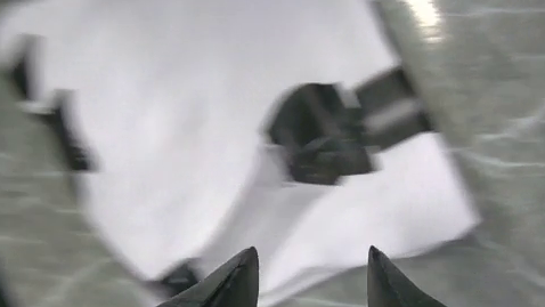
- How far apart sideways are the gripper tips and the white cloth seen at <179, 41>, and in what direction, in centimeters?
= 9.2 to the left
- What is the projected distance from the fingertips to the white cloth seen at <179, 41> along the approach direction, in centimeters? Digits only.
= 18.5
